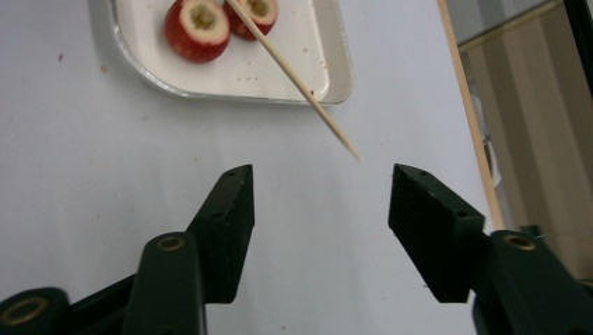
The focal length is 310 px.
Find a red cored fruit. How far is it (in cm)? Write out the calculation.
Position in the image: (196, 23)
Endpoints: (165, 31), (228, 31)
Apparent span = 228 − 165 = 63 px
Actual span ≈ 2.9 cm
Distance from the camera = focal length × actual span / apparent span = 310 × 2.9 / 63 = 14.3 cm
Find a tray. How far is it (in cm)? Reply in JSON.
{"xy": [244, 76], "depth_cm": 17.7}
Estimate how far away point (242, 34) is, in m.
0.174
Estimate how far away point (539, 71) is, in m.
1.129
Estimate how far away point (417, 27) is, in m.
0.347
